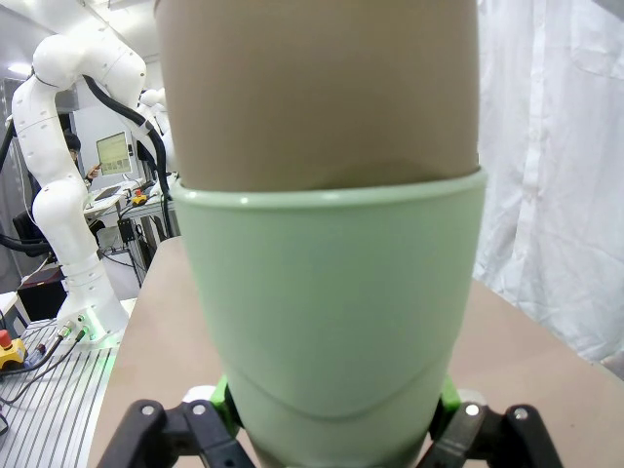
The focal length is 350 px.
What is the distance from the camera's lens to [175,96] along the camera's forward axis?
6.0 cm

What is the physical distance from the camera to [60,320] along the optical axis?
2.337 feet

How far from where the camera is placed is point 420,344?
0.073 metres

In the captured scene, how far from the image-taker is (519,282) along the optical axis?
1.892 ft

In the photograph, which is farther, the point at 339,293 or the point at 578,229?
the point at 578,229

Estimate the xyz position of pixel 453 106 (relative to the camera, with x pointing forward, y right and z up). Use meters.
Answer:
(0.057, 0.026, 0.025)

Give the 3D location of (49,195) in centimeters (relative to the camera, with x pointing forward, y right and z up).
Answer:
(60.0, -56.6, 10.2)

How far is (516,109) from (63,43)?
3.005 feet

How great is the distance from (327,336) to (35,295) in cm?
250.4

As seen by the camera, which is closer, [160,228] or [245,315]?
[245,315]

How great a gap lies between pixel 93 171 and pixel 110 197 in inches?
21.78

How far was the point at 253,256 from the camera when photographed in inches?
2.48

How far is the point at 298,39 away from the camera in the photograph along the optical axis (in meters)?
0.049

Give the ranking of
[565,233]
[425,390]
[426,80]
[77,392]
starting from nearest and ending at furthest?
[426,80], [425,390], [565,233], [77,392]

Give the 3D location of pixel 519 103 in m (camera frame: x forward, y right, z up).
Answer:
(0.513, 0.365, 0.246)

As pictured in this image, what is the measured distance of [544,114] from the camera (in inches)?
18.28

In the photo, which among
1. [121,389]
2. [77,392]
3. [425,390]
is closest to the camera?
[425,390]

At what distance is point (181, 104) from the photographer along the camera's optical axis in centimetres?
6.0

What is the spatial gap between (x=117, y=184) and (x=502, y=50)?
322.8 cm

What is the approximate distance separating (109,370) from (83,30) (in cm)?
426.7

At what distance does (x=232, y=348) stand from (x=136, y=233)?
8.361ft

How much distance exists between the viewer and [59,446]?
0.437 m

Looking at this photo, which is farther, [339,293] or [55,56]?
[55,56]
